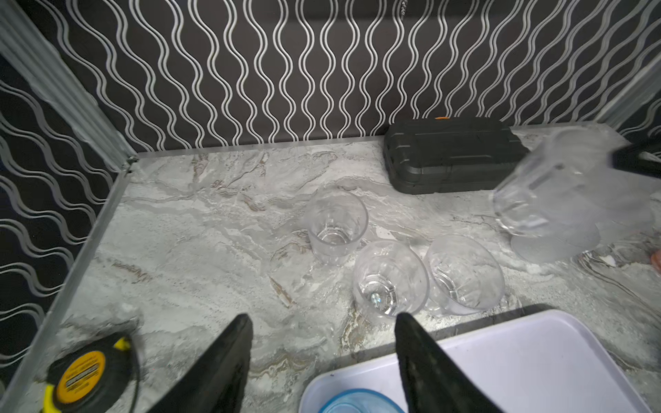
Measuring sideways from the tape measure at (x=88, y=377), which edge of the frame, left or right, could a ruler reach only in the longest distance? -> Right
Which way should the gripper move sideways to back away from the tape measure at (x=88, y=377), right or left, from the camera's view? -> Right
